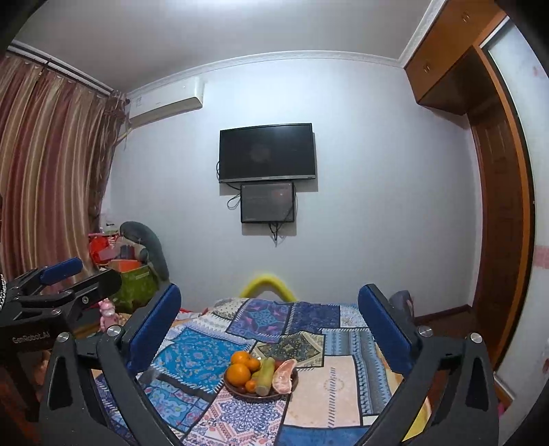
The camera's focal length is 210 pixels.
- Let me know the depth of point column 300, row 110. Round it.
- 1.5 meters
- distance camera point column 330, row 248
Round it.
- 1.5 meters
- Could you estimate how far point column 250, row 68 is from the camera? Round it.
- 1.6 meters
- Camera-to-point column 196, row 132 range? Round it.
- 1.7 meters
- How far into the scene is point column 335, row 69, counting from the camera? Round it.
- 1.5 meters
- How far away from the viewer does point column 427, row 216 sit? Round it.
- 1.4 meters
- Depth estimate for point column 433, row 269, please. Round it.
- 1.4 meters
